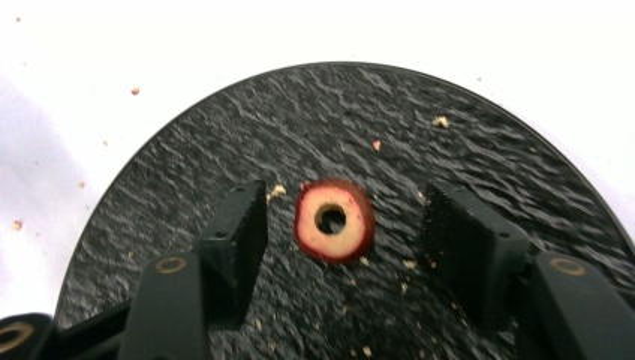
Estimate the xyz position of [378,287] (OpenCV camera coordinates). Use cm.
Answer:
(2.3, 4.0, 12.2)

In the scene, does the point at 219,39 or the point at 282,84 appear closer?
the point at 282,84

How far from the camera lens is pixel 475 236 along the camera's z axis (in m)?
0.07

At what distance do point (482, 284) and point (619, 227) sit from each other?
6.5 cm

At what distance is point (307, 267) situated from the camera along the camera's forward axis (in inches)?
5.06

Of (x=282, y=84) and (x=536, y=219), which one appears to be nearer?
(x=536, y=219)

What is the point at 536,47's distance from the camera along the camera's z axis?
140mm

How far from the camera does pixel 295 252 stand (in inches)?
5.13

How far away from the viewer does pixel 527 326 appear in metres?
0.06

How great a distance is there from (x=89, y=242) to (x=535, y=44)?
208 mm

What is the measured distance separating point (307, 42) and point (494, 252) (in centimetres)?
13.3

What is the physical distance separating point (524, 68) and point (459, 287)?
109 millimetres

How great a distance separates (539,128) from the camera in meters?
0.13

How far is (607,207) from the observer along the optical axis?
10.2 cm

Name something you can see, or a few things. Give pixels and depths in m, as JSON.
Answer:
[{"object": "round fruit slice", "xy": [334, 221], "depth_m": 0.115}]

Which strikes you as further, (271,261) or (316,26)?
(316,26)

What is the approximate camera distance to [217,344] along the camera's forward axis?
0.12m

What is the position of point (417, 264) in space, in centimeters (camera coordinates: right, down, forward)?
(3.7, 3.1, 12.0)
